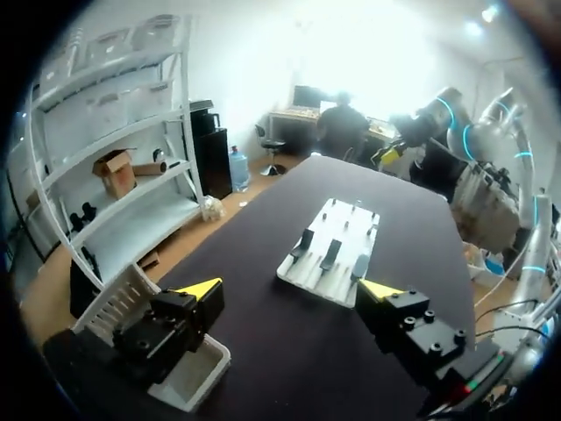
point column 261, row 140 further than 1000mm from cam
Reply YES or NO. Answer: YES
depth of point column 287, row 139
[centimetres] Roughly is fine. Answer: 263cm
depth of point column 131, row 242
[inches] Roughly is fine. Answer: 42in
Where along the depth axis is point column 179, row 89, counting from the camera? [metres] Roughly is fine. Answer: 1.15m
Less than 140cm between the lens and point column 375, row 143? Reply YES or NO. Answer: NO
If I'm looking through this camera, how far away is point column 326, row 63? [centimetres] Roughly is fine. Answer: 205cm
